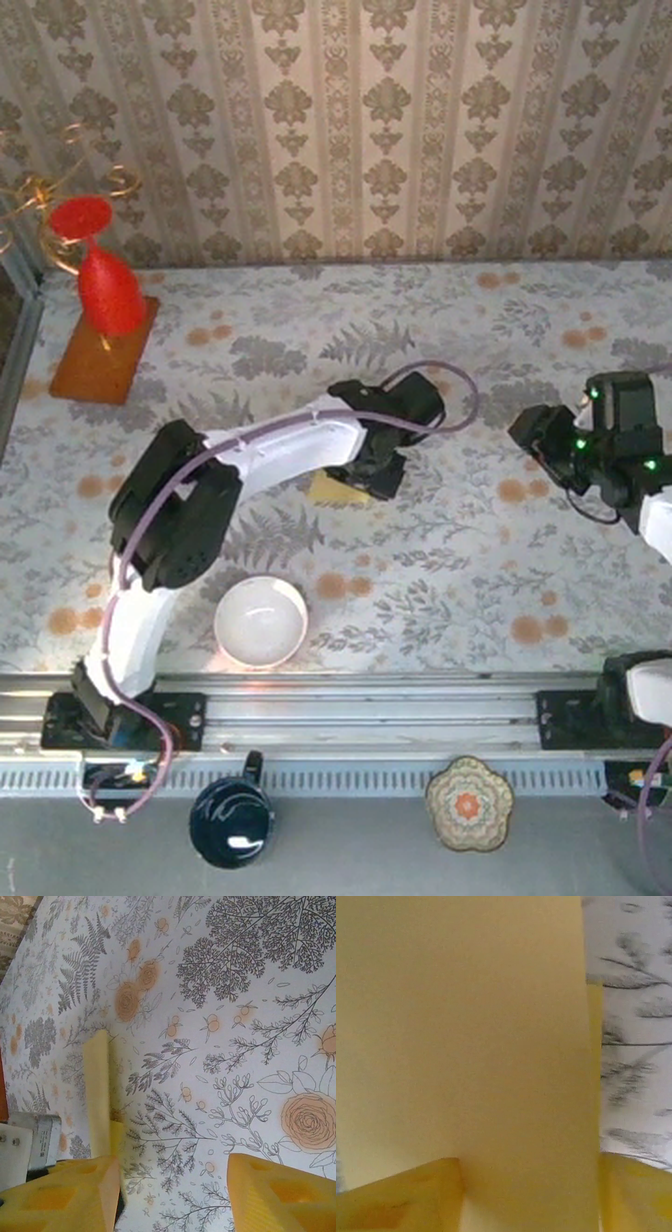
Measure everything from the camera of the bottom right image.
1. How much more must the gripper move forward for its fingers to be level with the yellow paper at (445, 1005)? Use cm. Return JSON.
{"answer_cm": 3.1}
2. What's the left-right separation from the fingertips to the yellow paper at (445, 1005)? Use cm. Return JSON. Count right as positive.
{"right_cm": -2.4}
